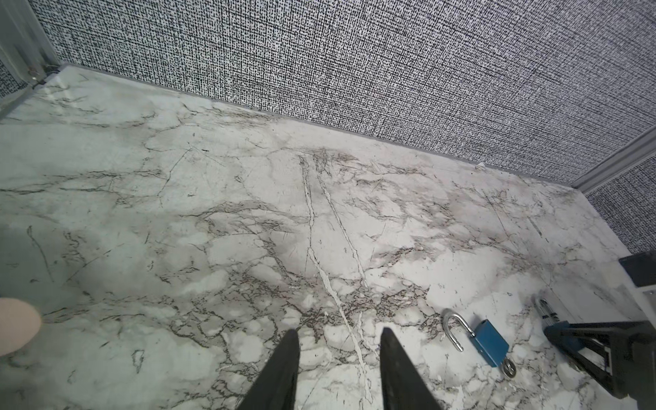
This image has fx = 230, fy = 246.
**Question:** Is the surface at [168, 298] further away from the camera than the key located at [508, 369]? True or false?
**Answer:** false

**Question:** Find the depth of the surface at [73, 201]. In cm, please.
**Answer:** 23.3 centimeters.

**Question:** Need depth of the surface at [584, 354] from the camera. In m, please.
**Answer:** I'd estimate 0.318 meters.

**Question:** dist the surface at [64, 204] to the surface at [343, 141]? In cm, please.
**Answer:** About 36.1 centimeters.

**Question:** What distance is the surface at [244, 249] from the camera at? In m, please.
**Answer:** I'd say 0.259 meters.

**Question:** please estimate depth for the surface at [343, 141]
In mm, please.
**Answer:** It's roughly 423 millimeters from the lens.

